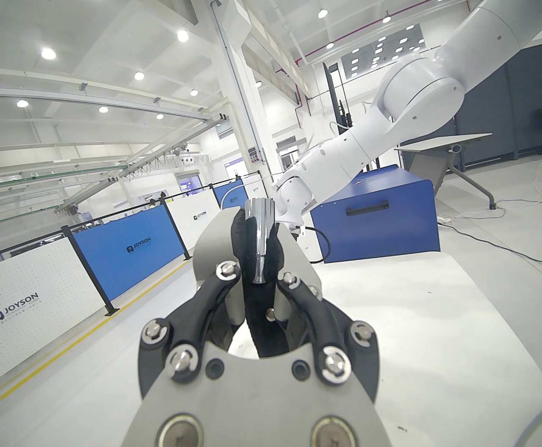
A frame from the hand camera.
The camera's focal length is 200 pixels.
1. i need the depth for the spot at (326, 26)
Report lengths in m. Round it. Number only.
5.4
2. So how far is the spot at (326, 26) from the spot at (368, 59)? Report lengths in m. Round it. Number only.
1.7
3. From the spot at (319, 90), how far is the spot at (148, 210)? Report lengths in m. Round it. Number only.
7.5
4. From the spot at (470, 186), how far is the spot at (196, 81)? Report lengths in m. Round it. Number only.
6.4
